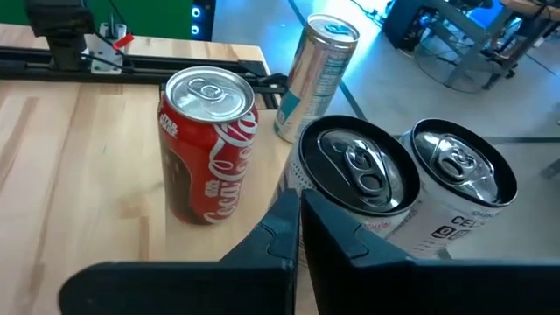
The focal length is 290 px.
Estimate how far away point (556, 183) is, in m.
2.141
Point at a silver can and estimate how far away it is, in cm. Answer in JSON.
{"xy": [327, 44], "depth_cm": 25.3}
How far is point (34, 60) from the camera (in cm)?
52.7
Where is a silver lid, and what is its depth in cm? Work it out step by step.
Location: (208, 93)
Opposite edges: (165, 88), (253, 100)
Span in the image = √((253 - 165)² + (100 - 88)²) = 89 px
Real span ≈ 5.4 cm
Distance from the camera = focal length × real span / span in the image = 290 × 5.4 / 89 = 17.6 cm
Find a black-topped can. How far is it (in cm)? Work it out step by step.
Location: (348, 162)
Opposite edges: (294, 145), (416, 197)
Span in the image = √((416 - 294)² + (197 - 145)²) = 133 px
Real span ≈ 5.4 cm
Distance from the camera = focal length × real span / span in the image = 290 × 5.4 / 133 = 11.8 cm
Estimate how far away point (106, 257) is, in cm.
34.6
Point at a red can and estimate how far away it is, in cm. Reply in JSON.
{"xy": [206, 110], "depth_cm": 16.7}
